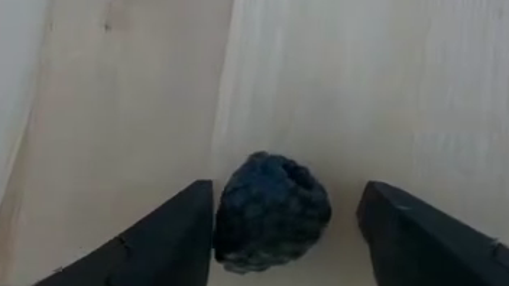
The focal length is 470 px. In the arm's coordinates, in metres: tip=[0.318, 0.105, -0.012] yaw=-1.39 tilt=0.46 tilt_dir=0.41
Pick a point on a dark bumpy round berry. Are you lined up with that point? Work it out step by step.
Dark bumpy round berry: pixel (271, 211)
Going straight down, the gripper lands at: (294, 201)
Offset right in the image ~ -0.004 m
Offset up in the image ~ 0.000 m
Image right, in the arm's axes = (cos(yaw), sin(yaw)) = (cos(-1.39), sin(-1.39)) = (0.180, -0.984)
Image up, in the arm's axes = (-sin(yaw), cos(yaw)) = (0.984, 0.180)
Move = offset right * image right + offset up * image up = -0.004 * (0.180, -0.984) + 0.000 * (0.984, 0.180) = (-0.001, 0.004) m
Goal = tip + move = (0.318, 0.105) + (-0.001, 0.004) = (0.317, 0.109) m
Distance to move = sqrt((-0.001)**2 + 0.004**2) = 0.004 m
Lined up (within 0.02 m)? 0.004 < 0.02, so yes
